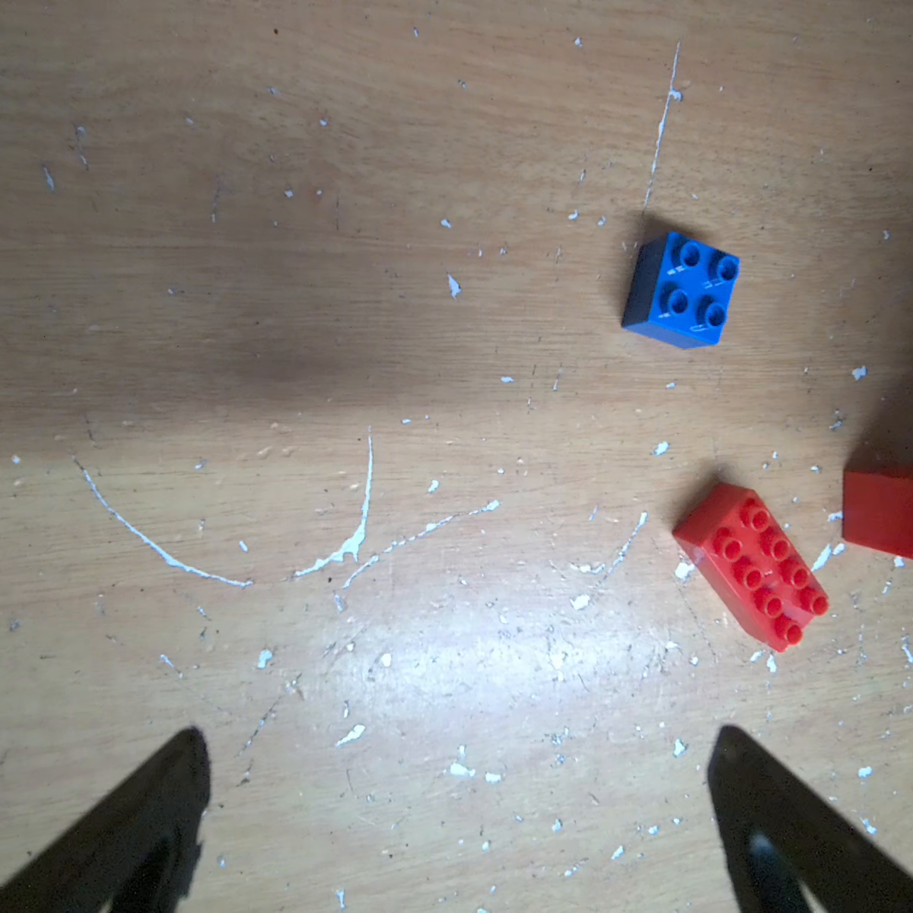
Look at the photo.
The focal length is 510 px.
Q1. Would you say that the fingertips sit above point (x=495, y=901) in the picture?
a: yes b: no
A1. a: yes

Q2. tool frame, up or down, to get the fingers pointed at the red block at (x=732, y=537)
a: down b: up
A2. a: down

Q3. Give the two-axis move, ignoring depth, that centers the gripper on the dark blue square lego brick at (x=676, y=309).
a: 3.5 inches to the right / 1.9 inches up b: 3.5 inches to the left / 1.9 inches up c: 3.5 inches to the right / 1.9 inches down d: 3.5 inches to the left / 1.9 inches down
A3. a: 3.5 inches to the right / 1.9 inches up

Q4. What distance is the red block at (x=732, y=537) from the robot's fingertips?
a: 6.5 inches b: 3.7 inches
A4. a: 6.5 inches

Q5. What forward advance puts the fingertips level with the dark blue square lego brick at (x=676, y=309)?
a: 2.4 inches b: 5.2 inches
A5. b: 5.2 inches

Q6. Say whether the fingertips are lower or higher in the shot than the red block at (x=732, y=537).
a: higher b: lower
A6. b: lower

